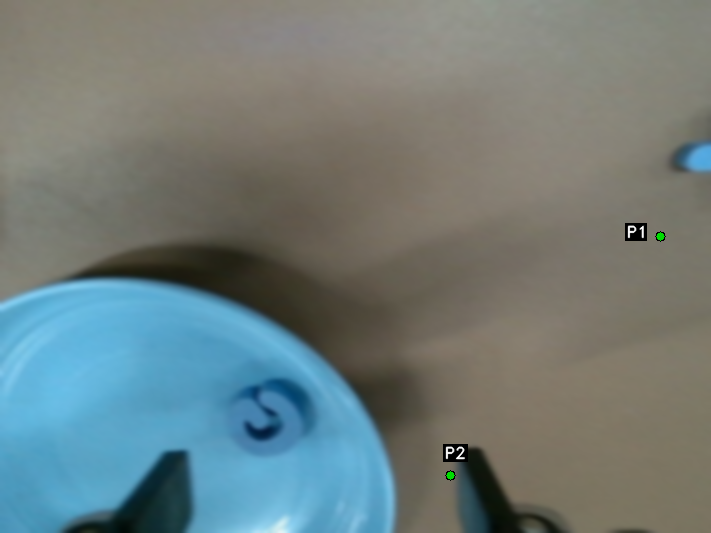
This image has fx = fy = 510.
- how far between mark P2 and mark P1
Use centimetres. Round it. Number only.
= 13
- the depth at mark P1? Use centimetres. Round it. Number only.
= 19
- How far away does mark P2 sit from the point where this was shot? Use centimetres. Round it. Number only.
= 23
